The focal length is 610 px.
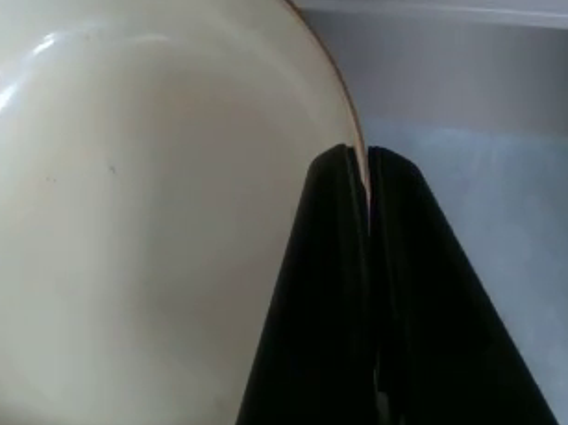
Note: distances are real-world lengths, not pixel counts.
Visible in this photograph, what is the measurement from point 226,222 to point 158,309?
3.0 centimetres

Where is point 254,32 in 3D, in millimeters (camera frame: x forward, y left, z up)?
(153, 7, 46)

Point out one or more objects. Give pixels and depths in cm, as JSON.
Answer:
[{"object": "plate", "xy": [80, 222], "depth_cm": 17.4}]

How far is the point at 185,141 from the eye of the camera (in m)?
0.167

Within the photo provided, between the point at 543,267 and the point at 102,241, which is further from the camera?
the point at 543,267

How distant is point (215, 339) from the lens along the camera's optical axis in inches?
6.32

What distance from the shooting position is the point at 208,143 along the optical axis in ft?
0.541

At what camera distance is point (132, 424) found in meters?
0.164

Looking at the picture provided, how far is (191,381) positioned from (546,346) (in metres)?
0.608

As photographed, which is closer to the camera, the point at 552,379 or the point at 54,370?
the point at 54,370

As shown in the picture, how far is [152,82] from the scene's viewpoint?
17.0cm

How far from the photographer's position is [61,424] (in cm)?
16.8

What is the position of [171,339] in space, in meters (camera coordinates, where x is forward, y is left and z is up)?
(0.165, 0.030, -0.033)

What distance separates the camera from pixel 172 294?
0.543 ft

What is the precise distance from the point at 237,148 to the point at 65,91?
2.18 inches

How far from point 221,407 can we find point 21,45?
0.378 feet

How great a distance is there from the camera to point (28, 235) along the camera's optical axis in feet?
0.578
